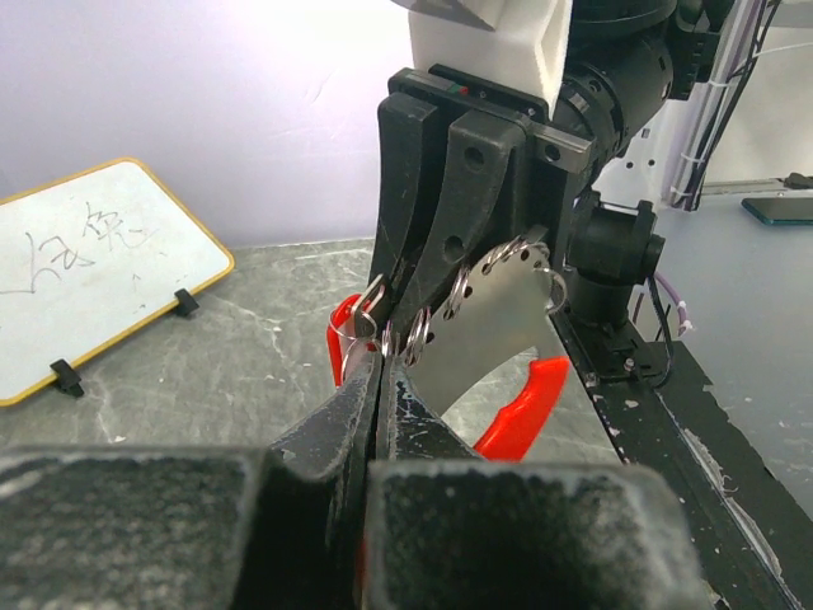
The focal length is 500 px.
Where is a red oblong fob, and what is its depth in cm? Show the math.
Pixel: (512, 432)
Edges: (514, 399), (545, 420)
Span in pixels = √((545 − 514)² + (420 − 399)²) = 37 px
Actual span ≈ 1.3 cm
Depth = focal length × actual span ÷ span in pixels = 500 × 1.3 ÷ 37 = 17.6 cm
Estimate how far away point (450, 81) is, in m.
0.175
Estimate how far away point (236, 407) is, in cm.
48.9
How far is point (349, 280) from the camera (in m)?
0.658
